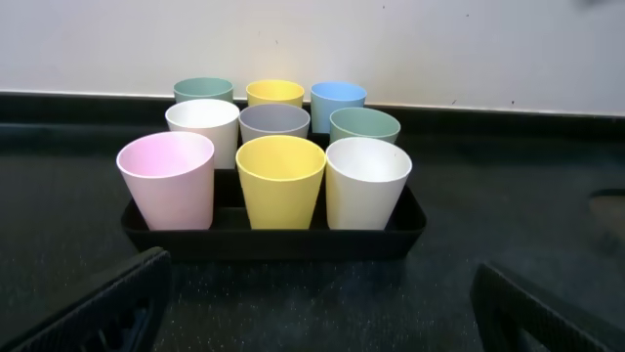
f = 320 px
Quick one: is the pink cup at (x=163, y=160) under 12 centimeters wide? yes
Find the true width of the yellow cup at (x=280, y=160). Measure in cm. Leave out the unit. 6.2
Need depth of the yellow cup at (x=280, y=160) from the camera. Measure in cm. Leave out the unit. 29.4
